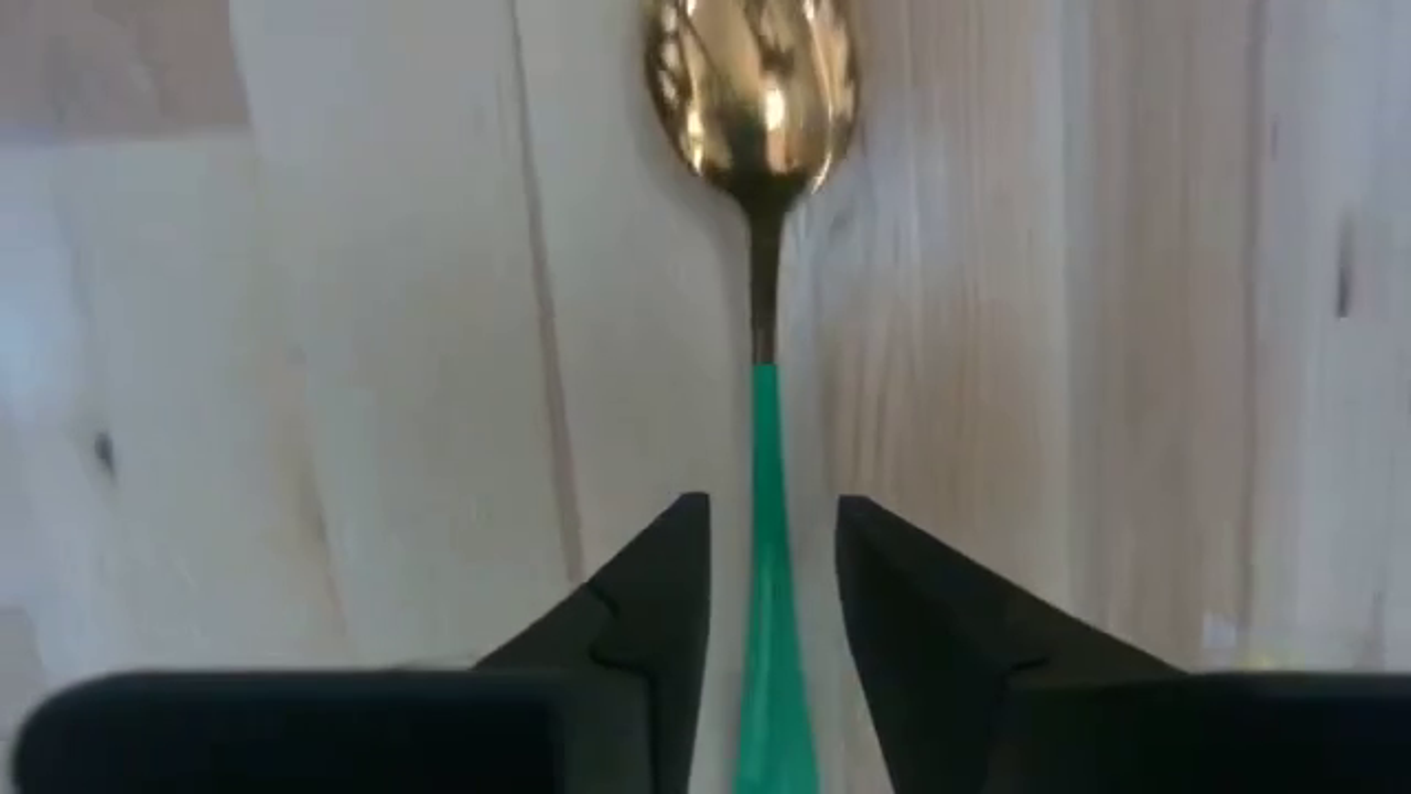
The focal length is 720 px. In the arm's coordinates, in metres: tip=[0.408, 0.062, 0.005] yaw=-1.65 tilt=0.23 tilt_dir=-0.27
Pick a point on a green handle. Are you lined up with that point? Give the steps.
Green handle: pixel (777, 742)
Going straight down, the gripper lands at: (758, 492)
Offset right in the image ≈ 0.004 m
Offset up in the image ≈ -0.049 m
Image right, in the arm's axes = (cos(yaw), sin(yaw)) = (cos(-1.65), sin(-1.65)) = (-0.079, -0.997)
Image up, in the arm's axes = (-sin(yaw), cos(yaw)) = (0.997, -0.079)
Move = offset right * image right + offset up * image up = 0.004 * (-0.079, -0.997) + (-0.049) * (0.997, -0.079) = (-0.049, 0.000) m
Goal = tip + move = (0.408, 0.062) + (-0.049, 0.000) = (0.359, 0.062) m
Distance to move = sqrt((-0.049)^2 + 0.000^2) = 0.049 m
Lined up (within 0.02 m)? 0.049 >= 0.02, so no
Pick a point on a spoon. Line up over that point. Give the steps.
Spoon: pixel (752, 69)
Going straight down, the gripper lands at: (758, 492)
Offset right in the image ≈ -0.003 m
Offset up in the image ≈ 0.068 m
Image right, in the arm's axes = (cos(yaw), sin(yaw)) = (cos(-1.65), sin(-1.65)) = (-0.079, -0.997)
Image up, in the arm's axes = (-sin(yaw), cos(yaw)) = (0.997, -0.079)
Move = offset right * image right + offset up * image up = -0.003 * (-0.079, -0.997) + 0.068 * (0.997, -0.079) = (0.068, -0.002) m
Goal = tip + move = (0.408, 0.062) + (0.068, -0.002) = (0.476, 0.060) m
Distance to move = sqrt(0.068^2 + (-0.002)^2) = 0.068 m
Already lined up (within 0.02 m)? 0.068 >= 0.02, so no
